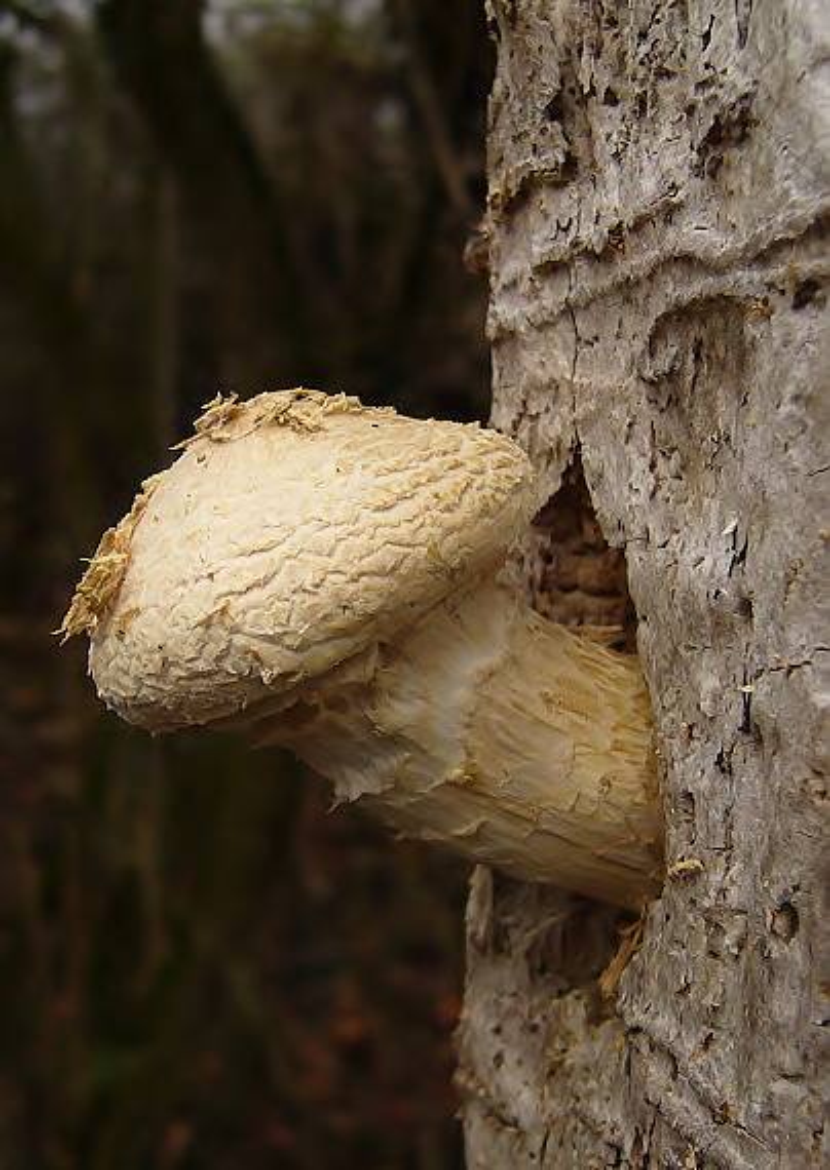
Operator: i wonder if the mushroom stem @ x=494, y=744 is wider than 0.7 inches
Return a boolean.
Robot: True
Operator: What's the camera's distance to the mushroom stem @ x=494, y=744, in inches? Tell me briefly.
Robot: The distance from the camera to the mushroom stem @ x=494, y=744 is 11.4 inches.
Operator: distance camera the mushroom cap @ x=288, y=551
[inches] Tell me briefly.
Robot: The range from the camera to the mushroom cap @ x=288, y=551 is 10.1 inches.
